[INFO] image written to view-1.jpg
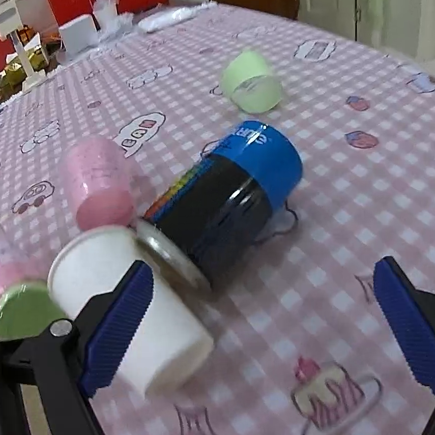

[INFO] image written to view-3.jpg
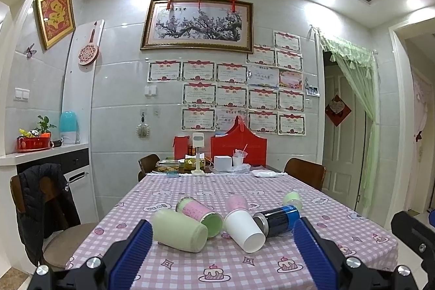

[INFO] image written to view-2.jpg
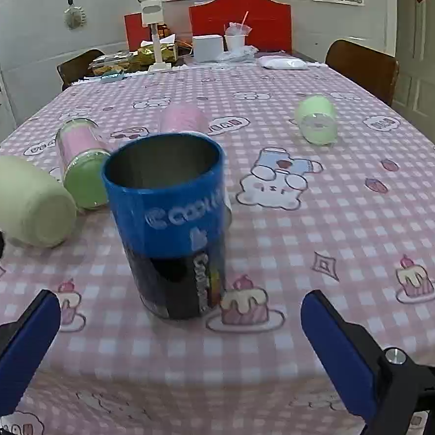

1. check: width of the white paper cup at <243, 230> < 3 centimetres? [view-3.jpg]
No.
